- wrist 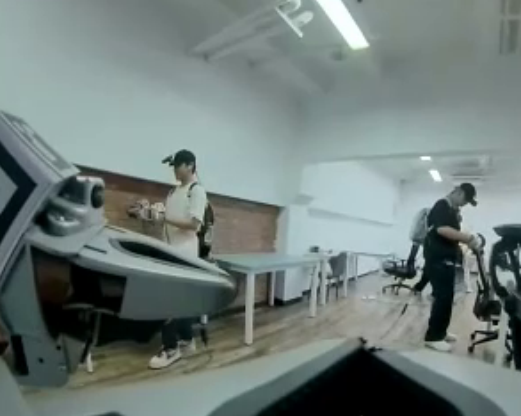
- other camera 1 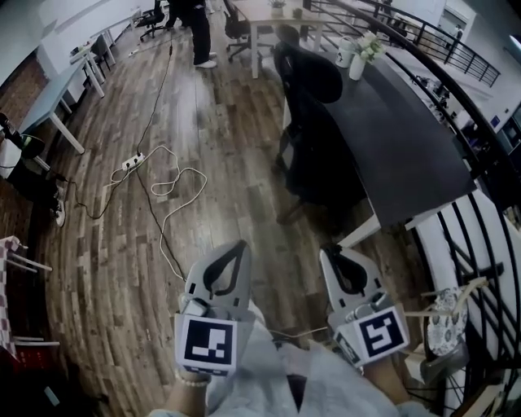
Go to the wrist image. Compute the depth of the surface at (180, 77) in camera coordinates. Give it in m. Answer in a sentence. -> It's roughly 2.55 meters from the lens.
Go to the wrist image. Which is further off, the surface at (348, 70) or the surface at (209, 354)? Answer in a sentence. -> The surface at (348, 70) is the more distant one.
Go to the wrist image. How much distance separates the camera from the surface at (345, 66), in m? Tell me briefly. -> Roughly 3.21 meters.
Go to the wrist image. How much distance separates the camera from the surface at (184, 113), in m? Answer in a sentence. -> It's about 2.63 meters away.
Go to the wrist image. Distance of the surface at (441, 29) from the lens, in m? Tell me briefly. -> 2.03 meters from the camera.
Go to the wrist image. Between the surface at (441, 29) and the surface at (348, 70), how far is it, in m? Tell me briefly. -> About 1.41 meters, straight-line.
